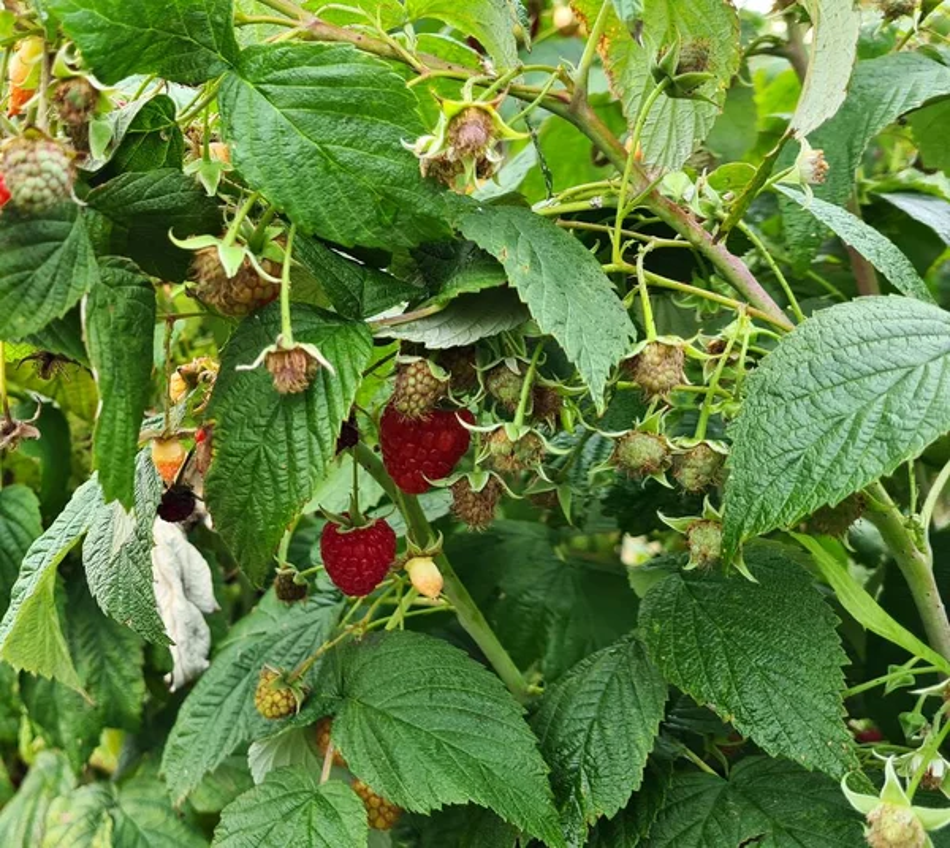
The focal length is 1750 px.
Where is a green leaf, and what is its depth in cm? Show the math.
Position in the image: (276, 431)
Edges: (238, 560), (317, 310)
Size in the image = √((317 - 238)² + (560 - 310)²) = 262 px
True size ≈ 5.8 cm
Distance from the camera = focal length · true size / size in the image = 1750 · 5.8 / 262 = 38.7 cm
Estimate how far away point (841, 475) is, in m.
0.375
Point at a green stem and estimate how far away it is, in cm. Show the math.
Position in the image: (450, 579)
Edges: (361, 443), (526, 700)
Size in the image = √((526 - 361)² + (700 - 443)²) = 305 px
True size ≈ 8.5 cm
Distance from the camera = focal length · true size / size in the image = 1750 · 8.5 / 305 = 48.8 cm
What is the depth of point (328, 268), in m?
0.397
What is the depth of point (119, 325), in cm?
37.2
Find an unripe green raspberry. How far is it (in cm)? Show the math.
Position in the image: (642, 454)
Edges: (615, 451), (668, 456)
Size in the image = √((668 - 615)² + (456 - 451)²) = 53 px
True size ≈ 1.3 cm
Distance from the camera = focal length · true size / size in the image = 1750 · 1.3 / 53 = 42.9 cm
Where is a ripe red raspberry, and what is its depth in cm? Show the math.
Position in the image: (423, 446)
Edges: (385, 464), (474, 421)
Size in the image = √((474 - 385)² + (464 - 421)²) = 99 px
True size ≈ 2.4 cm
Distance from the camera = focal length · true size / size in the image = 1750 · 2.4 / 99 = 42.4 cm
